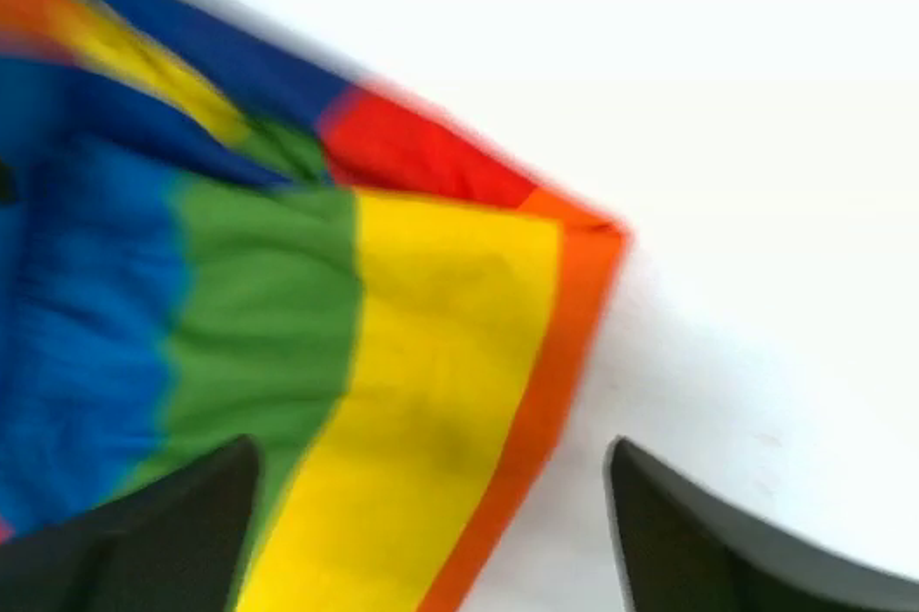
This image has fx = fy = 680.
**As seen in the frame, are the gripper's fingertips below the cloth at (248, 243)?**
Yes.

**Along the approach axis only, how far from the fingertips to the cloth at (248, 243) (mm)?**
Approx. 122 millimetres.

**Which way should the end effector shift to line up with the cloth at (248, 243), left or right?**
Left.

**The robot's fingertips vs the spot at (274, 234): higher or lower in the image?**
Lower.

